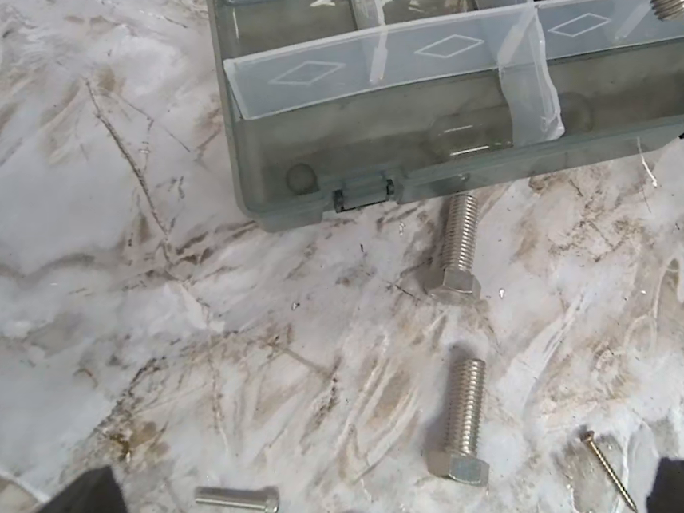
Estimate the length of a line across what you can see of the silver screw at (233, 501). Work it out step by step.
Physical span ≈ 3.6 cm
Edge pixels: (195, 501), (278, 502)
Span in the image = √((278 - 195)² + (502 - 501)²) = 83 px
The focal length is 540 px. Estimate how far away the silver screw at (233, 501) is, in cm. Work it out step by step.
Depth = focal length × physical span / span in the image = 540 × 3.6 / 83 = 23.4 cm
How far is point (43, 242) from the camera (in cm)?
25.7
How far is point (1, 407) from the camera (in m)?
0.235
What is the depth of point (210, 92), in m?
0.289
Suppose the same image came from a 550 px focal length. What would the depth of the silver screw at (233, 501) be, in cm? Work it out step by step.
Depth = focal length × physical span / span in the image = 550 × 3.6 / 83 = 23.9 cm
